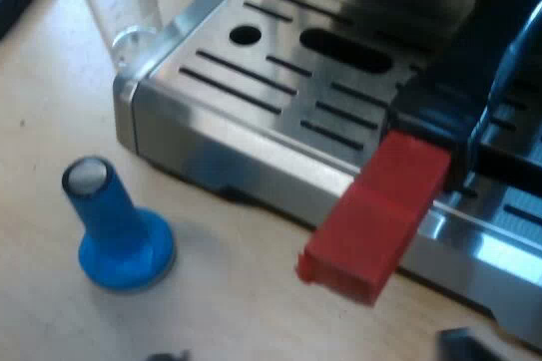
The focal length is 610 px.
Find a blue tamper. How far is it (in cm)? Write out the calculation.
Pixel: (117, 233)
Edges: (62, 182), (156, 279)
Size in pixels = sqrt((156 - 62)^2 + (279 - 182)^2) = 135 px
True size ≈ 7.2 cm
Distance from the camera = focal length * true size / size in pixels = 610 * 7.2 / 135 = 32.5 cm
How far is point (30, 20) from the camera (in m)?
0.462
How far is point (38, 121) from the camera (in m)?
0.406
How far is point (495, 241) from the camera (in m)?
0.275
